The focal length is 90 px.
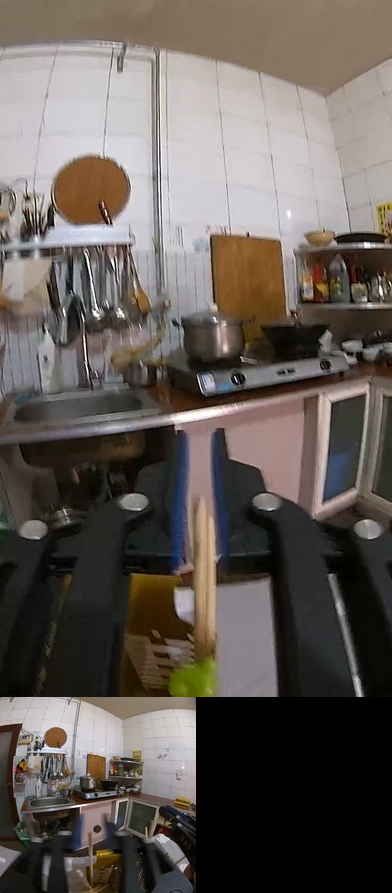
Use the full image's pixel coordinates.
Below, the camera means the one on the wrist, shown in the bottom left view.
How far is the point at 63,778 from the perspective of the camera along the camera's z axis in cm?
130.3

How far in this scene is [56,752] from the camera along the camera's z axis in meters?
1.113

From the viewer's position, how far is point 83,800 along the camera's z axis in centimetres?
110.0

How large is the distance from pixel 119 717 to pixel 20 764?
2.496m

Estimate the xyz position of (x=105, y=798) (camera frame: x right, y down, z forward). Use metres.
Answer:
(0.098, 0.041, 1.243)

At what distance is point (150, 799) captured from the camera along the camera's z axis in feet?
4.195

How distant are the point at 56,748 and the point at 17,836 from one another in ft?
4.299

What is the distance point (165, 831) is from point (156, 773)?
1.105 m

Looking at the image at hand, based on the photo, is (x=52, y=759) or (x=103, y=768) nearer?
(x=52, y=759)

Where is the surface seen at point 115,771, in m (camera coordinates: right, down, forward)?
(0.357, -0.489, 1.866)

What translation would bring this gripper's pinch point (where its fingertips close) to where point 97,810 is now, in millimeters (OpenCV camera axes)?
(5, 171, 1063)

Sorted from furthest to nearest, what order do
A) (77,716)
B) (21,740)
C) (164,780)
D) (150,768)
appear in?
(150,768) → (164,780) → (77,716) → (21,740)

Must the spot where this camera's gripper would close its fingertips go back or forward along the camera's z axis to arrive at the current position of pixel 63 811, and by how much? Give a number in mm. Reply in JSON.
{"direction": "forward", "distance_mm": 801}

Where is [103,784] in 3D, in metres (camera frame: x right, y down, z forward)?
(0.083, -0.161, 1.469)

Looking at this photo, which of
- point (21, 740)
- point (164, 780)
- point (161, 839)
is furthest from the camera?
point (164, 780)

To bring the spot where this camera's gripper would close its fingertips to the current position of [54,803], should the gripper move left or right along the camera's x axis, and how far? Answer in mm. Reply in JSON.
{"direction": "left", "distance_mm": 453}

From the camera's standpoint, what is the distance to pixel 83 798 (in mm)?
1121

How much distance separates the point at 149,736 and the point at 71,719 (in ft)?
5.228

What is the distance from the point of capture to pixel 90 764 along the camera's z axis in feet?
5.118

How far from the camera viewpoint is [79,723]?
4.199ft

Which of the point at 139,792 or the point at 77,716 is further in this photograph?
the point at 139,792

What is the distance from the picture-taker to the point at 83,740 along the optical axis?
4.617 ft

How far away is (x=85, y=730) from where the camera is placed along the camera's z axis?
1385 mm

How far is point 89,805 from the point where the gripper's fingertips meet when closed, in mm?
962

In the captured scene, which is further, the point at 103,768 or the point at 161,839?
the point at 103,768

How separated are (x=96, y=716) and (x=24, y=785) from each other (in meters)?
1.883

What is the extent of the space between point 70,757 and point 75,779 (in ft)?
1.199
